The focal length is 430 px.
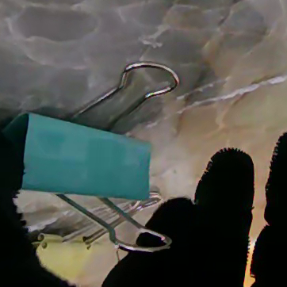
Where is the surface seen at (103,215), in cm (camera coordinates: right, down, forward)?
(-2.0, 3.7, 23.2)

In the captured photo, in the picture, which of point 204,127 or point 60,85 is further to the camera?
point 204,127

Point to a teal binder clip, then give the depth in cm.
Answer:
(82, 160), 13.1 cm

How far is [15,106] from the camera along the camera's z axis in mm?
120

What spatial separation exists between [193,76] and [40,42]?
49 mm

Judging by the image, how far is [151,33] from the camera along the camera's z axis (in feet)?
0.349

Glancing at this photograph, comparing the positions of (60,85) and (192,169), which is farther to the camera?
(192,169)

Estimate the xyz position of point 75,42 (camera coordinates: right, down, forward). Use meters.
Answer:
(-0.016, -0.024, 0.103)

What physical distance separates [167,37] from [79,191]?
0.171ft

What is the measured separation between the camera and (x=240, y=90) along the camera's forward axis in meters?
0.147

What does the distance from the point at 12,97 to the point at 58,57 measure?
0.019m

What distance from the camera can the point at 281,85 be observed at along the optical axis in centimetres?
15.2

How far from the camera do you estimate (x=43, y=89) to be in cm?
11.6

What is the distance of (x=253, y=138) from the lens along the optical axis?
7.63 inches

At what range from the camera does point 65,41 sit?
0.101 m

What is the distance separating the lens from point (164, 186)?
0.726 feet

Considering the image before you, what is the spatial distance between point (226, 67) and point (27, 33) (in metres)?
0.061
